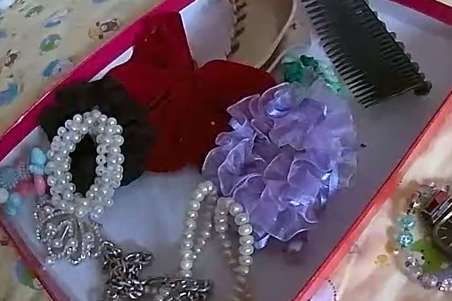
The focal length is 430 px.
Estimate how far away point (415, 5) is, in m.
0.271
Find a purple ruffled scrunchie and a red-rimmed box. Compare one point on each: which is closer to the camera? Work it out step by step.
Purple ruffled scrunchie: at (286, 155), depth ≈ 19.2 cm
Red-rimmed box: at (444, 39), depth ≈ 26.3 cm
Comparison: 19.2 < 26.3
Closer to the camera: purple ruffled scrunchie
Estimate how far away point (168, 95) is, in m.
0.251
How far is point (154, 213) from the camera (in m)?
0.225
